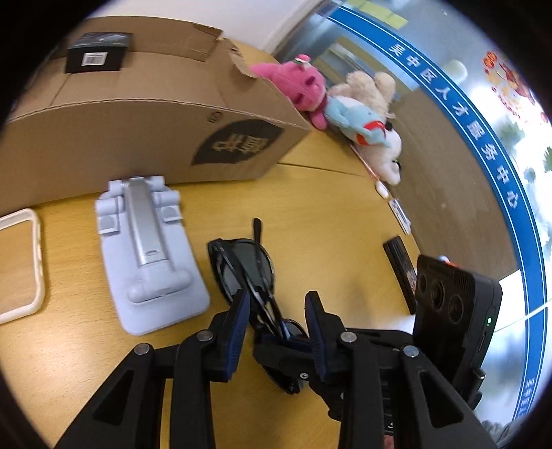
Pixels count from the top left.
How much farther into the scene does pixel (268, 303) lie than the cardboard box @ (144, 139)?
roughly 5.2 cm
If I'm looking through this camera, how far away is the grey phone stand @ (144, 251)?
roughly 11.3 cm
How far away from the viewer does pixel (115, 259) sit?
roughly 10.6 cm
